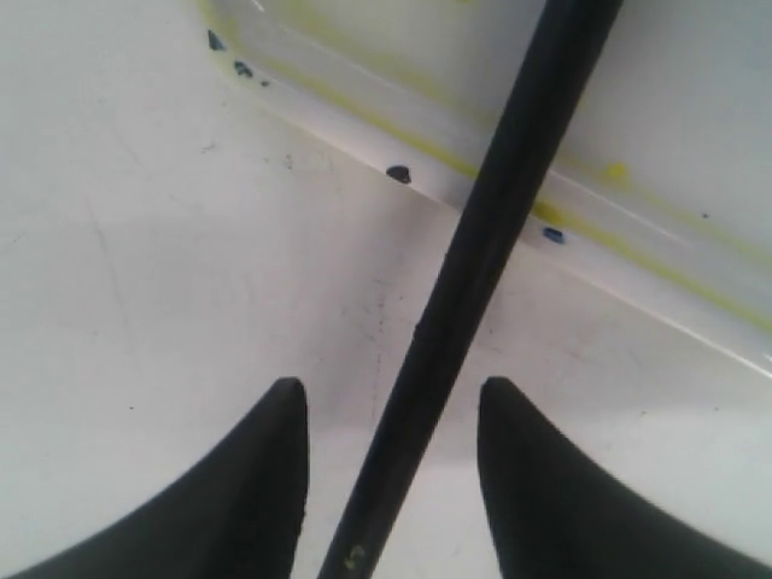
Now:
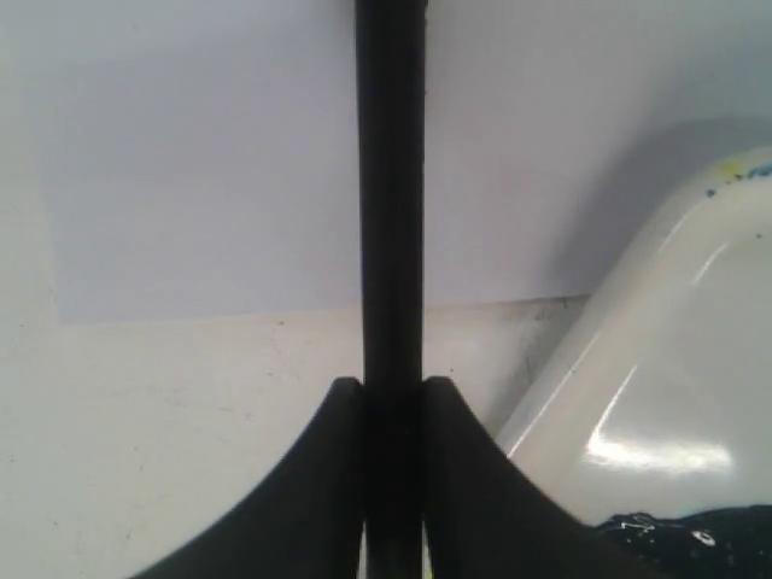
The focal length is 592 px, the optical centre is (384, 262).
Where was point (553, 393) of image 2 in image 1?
out of view
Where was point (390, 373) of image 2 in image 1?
moved
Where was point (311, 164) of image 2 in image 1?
out of view
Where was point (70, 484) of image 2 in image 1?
out of view
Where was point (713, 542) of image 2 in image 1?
out of view
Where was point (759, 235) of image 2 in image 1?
out of view
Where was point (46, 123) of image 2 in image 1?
out of view
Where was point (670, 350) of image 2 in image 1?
out of view
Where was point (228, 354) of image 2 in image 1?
out of view
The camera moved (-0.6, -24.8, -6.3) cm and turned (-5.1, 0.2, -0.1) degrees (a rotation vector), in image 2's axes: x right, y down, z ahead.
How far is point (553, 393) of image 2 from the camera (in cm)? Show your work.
In image 1: out of view, so can't triangulate
Depth ≈ 14.7 cm
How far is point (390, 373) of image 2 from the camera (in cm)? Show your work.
In image 1: it moved, so can't triangulate
Depth ≈ 10.0 cm
